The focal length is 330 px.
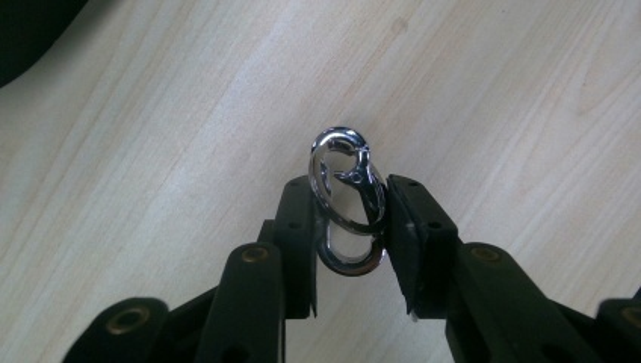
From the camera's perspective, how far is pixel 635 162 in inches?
5.49

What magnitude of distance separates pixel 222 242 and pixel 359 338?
2.67 inches

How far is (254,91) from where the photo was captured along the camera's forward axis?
0.397 feet

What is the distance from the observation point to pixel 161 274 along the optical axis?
0.407 ft

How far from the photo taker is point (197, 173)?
0.399ft

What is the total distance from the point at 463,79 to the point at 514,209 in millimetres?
58

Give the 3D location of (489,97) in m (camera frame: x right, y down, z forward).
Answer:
(0.068, -0.033, 0.130)

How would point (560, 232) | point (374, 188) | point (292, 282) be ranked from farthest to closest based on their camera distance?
point (560, 232), point (374, 188), point (292, 282)

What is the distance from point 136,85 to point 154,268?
6.8cm

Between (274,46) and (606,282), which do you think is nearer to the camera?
(274,46)

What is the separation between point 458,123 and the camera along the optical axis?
0.425ft

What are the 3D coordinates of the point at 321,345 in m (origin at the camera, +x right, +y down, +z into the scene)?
(0.001, 0.067, 0.133)

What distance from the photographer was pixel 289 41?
0.395 ft

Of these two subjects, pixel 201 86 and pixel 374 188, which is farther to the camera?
pixel 201 86

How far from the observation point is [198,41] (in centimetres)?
11.7

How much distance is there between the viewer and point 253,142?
0.402 feet

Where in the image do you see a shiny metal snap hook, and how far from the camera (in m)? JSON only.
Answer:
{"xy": [348, 200], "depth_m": 0.112}

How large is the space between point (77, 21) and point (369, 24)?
103mm
